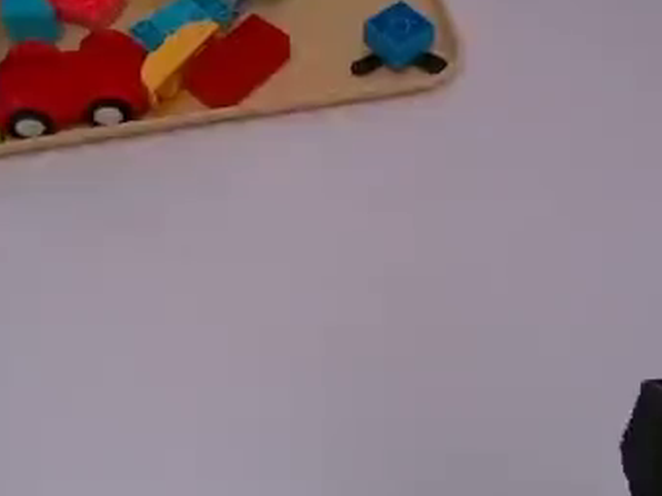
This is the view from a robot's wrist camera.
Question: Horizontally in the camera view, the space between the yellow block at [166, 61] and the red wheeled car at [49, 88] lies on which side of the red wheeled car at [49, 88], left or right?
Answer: right

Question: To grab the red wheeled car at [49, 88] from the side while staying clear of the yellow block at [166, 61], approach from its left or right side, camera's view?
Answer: left

